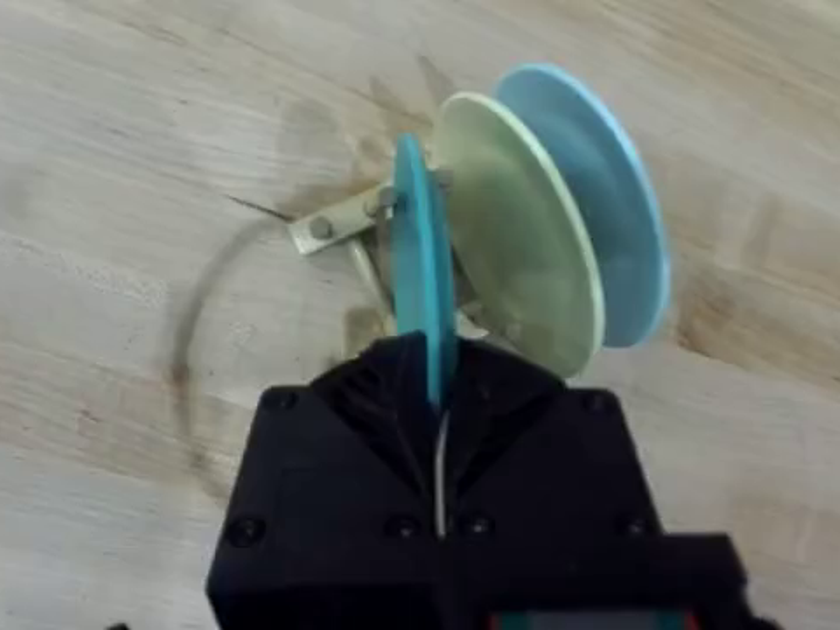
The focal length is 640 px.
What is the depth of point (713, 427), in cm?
33.6
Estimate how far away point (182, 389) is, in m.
0.29
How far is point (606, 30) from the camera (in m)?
0.31
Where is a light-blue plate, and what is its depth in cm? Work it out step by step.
Position in the image: (552, 102)
Edges: (541, 65), (656, 327)
Size in the image = sqrt((656 - 541)^2 + (327 - 65)^2) = 286 px
Actual size: about 9.7 cm
Depth = focal length * actual size / size in the image = 640 * 9.7 / 286 = 21.7 cm
